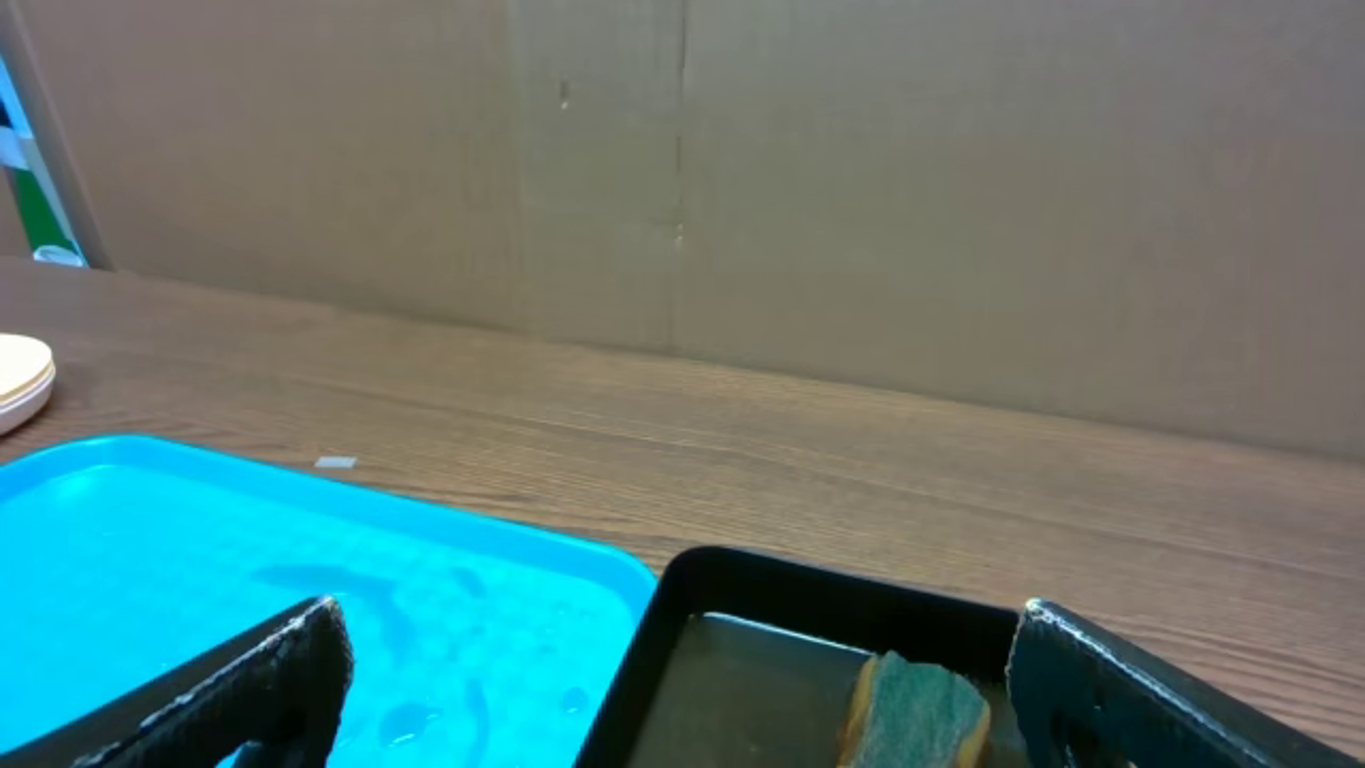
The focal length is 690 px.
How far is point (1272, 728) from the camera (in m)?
0.061
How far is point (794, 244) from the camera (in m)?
0.587
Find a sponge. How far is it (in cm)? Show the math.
Position in the image: (918, 724)
Edge pixels: (849, 710), (988, 710)
Apparent size = 988 − 849 = 139 px
Physical size ≈ 5.4 cm
Distance = focal length × physical size / apparent size = 690 × 5.4 / 139 = 26.8 cm
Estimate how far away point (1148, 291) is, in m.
0.529
